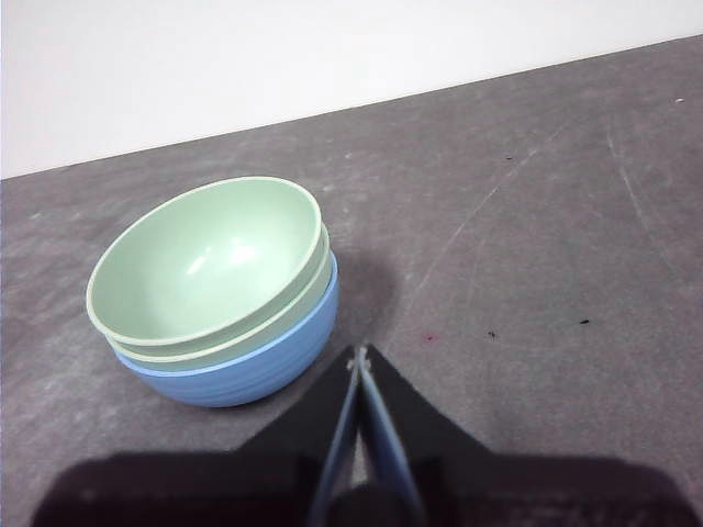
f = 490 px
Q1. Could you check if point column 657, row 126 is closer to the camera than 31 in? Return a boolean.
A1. true

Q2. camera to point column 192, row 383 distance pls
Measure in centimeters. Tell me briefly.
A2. Looking through the camera, point column 192, row 383 is about 25.5 cm away.

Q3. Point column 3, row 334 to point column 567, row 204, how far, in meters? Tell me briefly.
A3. Point column 567, row 204 lies at a distance from point column 3, row 334 of about 0.473 m.

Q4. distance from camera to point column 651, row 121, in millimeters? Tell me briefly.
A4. Looking through the camera, point column 651, row 121 is about 476 mm away.

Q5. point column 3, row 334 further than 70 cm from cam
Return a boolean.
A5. false

